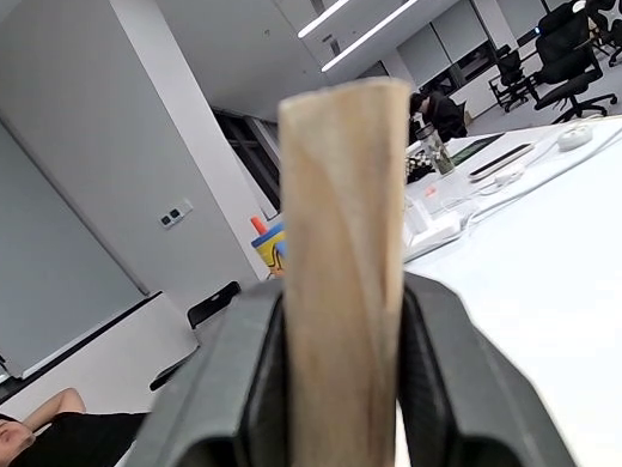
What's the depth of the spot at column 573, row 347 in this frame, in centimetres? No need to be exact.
26 centimetres
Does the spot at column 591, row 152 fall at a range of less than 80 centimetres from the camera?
yes
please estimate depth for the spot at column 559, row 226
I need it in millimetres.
451 millimetres
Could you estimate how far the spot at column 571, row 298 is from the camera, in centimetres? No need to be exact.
31 centimetres
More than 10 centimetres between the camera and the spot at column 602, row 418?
yes
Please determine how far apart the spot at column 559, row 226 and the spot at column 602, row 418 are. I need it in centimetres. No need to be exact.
31 centimetres
